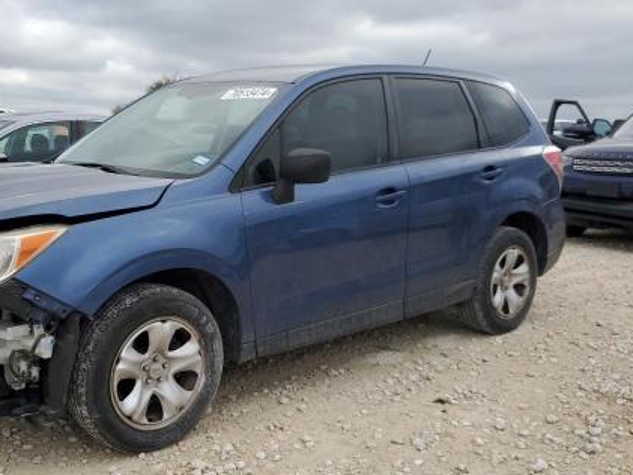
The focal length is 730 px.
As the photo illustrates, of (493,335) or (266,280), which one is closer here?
(266,280)

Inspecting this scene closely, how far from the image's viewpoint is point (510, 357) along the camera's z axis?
15.8ft

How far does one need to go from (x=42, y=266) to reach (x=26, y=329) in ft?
0.86

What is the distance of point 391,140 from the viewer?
432 centimetres

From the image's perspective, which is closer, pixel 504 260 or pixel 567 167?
pixel 504 260

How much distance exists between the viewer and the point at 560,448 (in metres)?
3.58

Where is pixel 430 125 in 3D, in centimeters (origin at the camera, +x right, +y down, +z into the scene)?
(70, -70, 462)

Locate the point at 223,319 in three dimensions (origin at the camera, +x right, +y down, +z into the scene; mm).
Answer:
(-457, 402, 3565)

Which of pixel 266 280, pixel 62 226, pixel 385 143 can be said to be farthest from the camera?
pixel 385 143

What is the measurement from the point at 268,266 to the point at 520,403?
164 centimetres

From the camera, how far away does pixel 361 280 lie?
4074 millimetres

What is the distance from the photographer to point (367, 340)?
496 cm

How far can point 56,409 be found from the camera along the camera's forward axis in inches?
117

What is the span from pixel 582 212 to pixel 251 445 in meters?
6.32

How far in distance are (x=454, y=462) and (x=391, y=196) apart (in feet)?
4.87

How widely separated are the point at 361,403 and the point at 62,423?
1.57 meters

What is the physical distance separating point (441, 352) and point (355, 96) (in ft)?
5.77

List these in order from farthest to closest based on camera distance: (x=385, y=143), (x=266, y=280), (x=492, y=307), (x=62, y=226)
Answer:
(x=492, y=307) → (x=385, y=143) → (x=266, y=280) → (x=62, y=226)

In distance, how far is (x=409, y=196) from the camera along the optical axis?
4282mm

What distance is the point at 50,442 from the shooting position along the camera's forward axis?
11.0ft

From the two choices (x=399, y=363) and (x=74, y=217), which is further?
(x=399, y=363)

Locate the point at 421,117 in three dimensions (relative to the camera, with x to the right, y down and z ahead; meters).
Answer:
(0.64, -0.73, 4.56)

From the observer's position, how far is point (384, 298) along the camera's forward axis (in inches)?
168
